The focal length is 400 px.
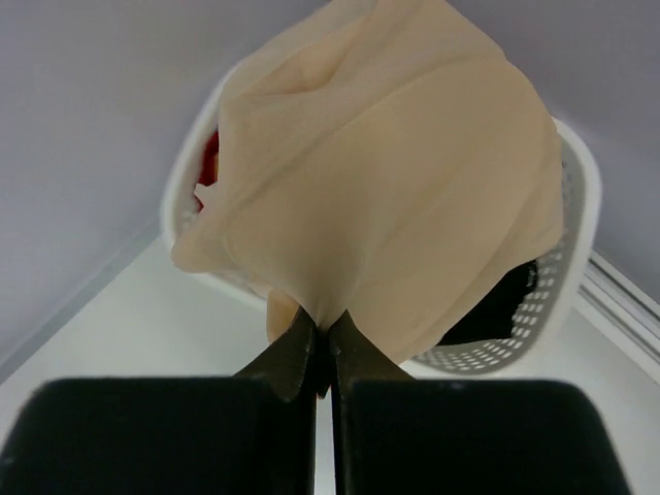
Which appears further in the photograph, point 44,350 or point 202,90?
point 44,350

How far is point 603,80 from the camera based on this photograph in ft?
0.865

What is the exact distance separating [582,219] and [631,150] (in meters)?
0.059

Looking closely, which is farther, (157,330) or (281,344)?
(157,330)

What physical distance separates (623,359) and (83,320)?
1.875ft

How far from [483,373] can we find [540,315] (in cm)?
6.5

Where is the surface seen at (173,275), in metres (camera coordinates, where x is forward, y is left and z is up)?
(0.462, 0.177, -0.031)

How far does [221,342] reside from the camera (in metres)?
0.436

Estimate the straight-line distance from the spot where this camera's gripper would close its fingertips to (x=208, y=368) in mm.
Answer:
328

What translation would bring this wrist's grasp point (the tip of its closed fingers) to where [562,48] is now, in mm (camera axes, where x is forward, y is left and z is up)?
(122, -161, 156)

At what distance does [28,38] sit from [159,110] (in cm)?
11.5

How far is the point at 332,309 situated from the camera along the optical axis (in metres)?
0.122

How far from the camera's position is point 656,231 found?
0.326 meters

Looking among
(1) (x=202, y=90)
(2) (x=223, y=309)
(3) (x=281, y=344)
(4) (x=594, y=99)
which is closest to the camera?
(3) (x=281, y=344)

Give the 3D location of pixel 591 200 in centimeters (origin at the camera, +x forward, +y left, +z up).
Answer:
(31.8, -21.0, 3.8)

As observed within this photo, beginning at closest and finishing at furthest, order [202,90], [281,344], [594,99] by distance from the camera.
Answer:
[281,344] → [594,99] → [202,90]

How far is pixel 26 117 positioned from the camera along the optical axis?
28.3cm

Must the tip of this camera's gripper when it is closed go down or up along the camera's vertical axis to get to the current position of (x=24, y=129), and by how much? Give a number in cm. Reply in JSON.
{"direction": "up", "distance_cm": 10.7}

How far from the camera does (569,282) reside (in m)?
0.311

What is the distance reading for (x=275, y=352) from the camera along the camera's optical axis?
0.094m

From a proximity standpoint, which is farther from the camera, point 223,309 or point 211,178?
point 223,309

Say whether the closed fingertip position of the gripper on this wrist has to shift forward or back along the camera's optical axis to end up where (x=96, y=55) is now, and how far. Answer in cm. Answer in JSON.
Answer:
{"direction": "forward", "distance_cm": 13.6}

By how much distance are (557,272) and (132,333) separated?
434mm

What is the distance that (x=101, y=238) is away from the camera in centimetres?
42.7

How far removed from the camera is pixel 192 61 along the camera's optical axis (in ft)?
1.126

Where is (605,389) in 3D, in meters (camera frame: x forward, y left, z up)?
(0.367, -0.256, -0.130)

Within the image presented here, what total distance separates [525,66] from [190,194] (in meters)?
0.309
